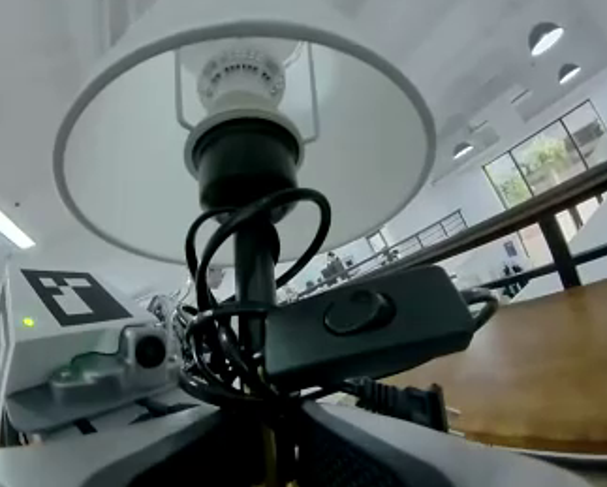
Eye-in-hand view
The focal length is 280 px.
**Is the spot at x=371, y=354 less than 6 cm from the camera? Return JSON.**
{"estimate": false}

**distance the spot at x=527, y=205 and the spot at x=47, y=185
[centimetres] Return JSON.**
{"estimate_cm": 437}

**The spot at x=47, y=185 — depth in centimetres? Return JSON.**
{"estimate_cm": 273}

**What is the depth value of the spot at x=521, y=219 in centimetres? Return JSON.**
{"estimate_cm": 87}

